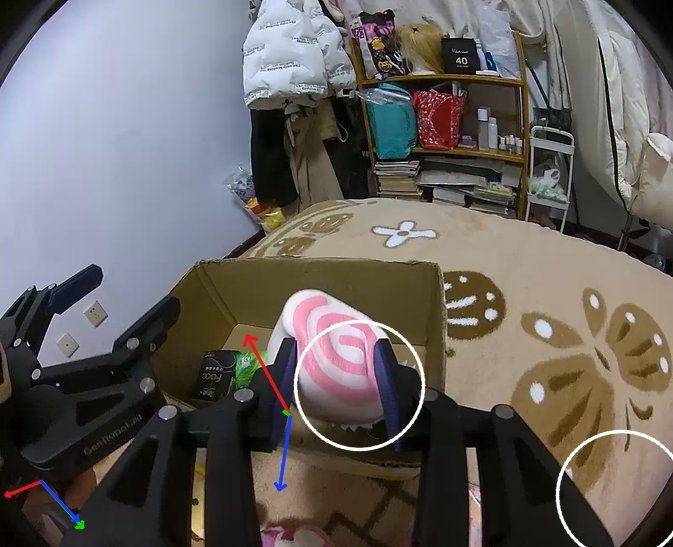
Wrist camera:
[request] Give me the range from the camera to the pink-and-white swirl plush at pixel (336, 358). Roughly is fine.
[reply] Approximately 11 cm.
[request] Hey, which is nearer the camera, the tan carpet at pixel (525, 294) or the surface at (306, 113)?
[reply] The tan carpet at pixel (525, 294).
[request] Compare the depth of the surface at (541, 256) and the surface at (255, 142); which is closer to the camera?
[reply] The surface at (541, 256).
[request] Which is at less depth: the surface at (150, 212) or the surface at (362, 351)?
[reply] The surface at (362, 351).
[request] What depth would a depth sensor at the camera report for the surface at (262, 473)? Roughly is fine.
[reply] Approximately 18 cm.
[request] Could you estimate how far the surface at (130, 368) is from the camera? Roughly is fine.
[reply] Approximately 9 cm.
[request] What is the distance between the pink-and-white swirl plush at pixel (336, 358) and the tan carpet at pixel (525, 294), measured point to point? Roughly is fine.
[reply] Approximately 30 cm.
